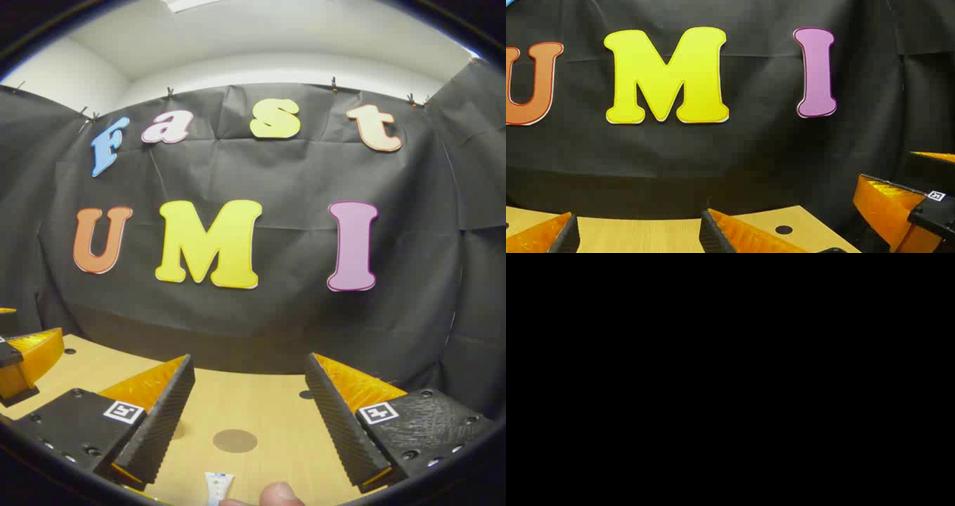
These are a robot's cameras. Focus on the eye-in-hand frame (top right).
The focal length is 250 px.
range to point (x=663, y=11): 0.72 m
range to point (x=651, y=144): 0.74 m
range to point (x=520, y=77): 0.59 m
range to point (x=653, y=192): 0.75 m
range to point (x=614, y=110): 0.69 m
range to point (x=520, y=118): 0.59 m
